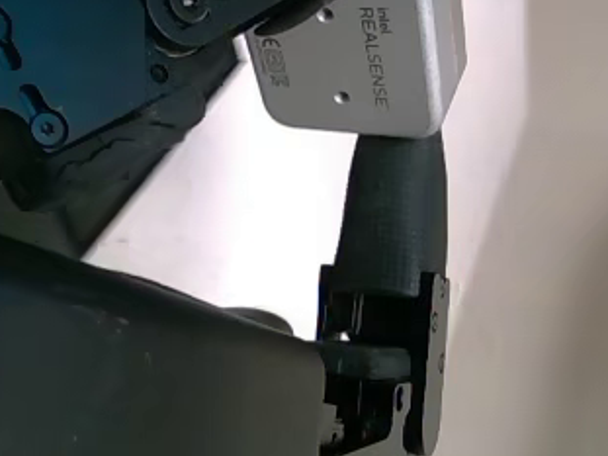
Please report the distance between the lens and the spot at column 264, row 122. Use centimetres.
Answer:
33.4 cm
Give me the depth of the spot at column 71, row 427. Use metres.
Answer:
0.067 m
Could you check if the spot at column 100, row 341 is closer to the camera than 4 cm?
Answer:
no
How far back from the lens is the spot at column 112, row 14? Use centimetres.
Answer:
8.3 cm
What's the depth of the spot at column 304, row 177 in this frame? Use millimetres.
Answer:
381 mm
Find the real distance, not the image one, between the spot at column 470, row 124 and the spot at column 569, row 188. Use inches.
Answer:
12.2 in
